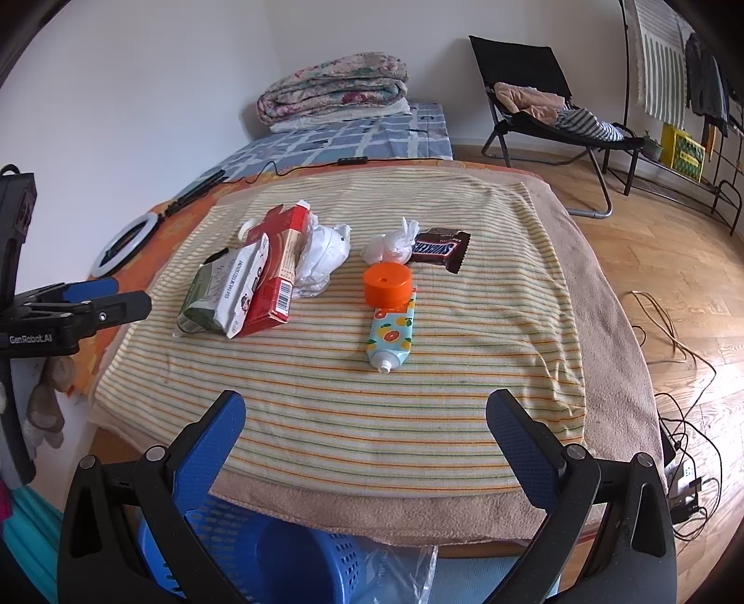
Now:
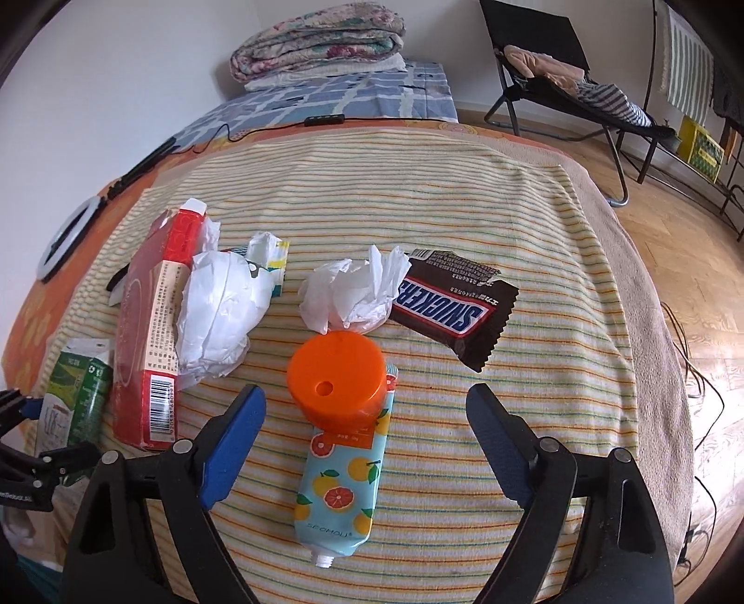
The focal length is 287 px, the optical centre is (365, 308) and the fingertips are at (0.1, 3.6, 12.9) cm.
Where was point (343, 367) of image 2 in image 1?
[391, 272]
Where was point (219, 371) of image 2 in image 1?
[312, 292]
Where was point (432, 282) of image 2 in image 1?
[430, 240]
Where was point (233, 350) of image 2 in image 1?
[326, 276]
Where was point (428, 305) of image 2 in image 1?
[429, 249]
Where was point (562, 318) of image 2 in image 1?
[509, 261]
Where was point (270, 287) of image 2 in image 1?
[348, 245]
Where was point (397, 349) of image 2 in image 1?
[416, 277]
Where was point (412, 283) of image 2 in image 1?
[421, 242]
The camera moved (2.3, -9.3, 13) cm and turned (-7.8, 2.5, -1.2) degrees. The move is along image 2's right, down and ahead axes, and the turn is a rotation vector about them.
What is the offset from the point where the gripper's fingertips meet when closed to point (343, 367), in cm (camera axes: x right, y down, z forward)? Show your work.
In image 1: (391, 272)
Lens distortion: small
Corrected for the turn = (391, 272) rotated by (7.8, -2.5, 1.2) degrees = (380, 232)
Disparity in y = 232 - 367 = -135 px
Pixels from centre = 232 - 308 = -76 px
Depth = (focal length · move down - pixels from centre · move ahead) / disparity = (287 · (-9.3) - (-76) · 13) / (-135) = (-2669.1 - (-988)) / (-135) = -1681.1 / (-135) = 12.5 cm
Right of the camera = (x - centre x) · depth / focal length = (343 - 365) · 12.5 / 287 = -1.0 cm
Down from the camera = (y - centre y) · depth / focal length = (367 - 308) · 12.5 / 287 = 2.6 cm
Offset = (right, down, depth) - fingertips = (-1.0, 2.6, 12.5) - (0.1, 3.6, 12.9) = (-1.1, -1.0, -0.4) cm
Is that point where the fingertips would close? maybe
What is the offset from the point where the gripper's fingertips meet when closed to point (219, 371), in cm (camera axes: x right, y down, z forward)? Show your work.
In image 1: (312, 292)
Lens distortion: too large to triangulate
Depth by eye ≈ 14.4 cm
Right of the camera ≈ -8.3 cm
Down from the camera ≈ 3.6 cm
Offset = (right, down, depth) - fingertips = (-8.3, 3.6, 14.4) - (0.1, 3.6, 12.9) = (-8.4, 0.0, 1.5) cm
Is that point where the fingertips would close? no
